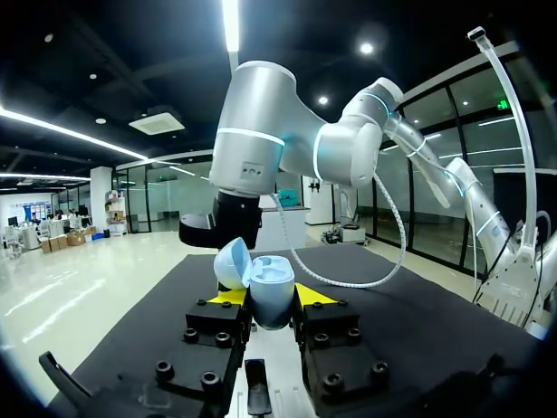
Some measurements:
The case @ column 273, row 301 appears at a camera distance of 0.10 meters.
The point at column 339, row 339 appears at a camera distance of 0.06 meters.
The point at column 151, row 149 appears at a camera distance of 4.42 meters.
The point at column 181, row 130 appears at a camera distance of 3.79 meters.
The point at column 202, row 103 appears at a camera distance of 2.89 meters.
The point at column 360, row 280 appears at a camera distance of 0.41 meters.
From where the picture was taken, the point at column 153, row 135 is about 3.64 meters away.
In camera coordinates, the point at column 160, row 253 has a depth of 2.82 meters.
